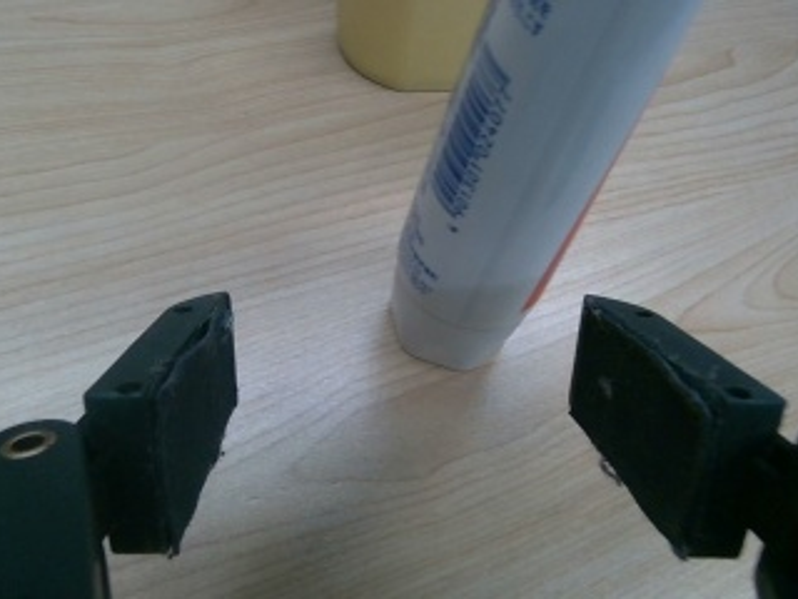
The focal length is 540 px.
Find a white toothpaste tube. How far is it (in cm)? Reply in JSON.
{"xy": [569, 61], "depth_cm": 7.8}
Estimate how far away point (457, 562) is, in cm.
12.6
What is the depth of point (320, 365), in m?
0.151
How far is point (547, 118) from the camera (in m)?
0.085
